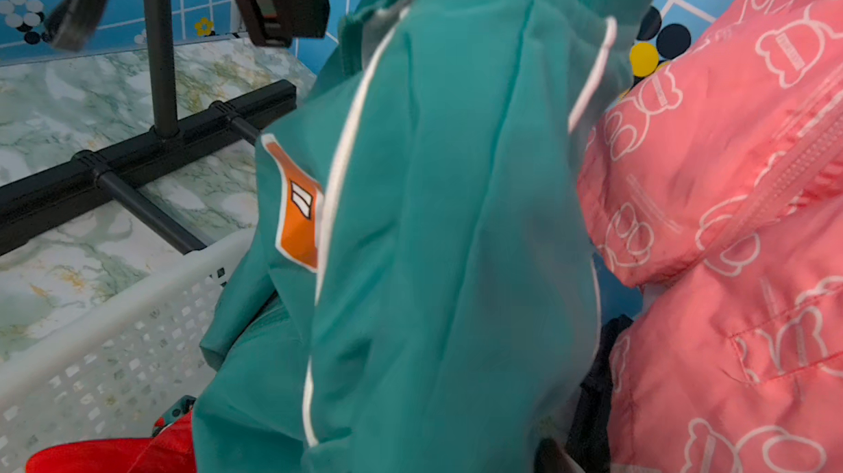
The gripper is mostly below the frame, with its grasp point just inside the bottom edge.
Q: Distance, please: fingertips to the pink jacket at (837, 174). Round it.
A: 24 centimeters.
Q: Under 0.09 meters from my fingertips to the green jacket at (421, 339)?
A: Yes.
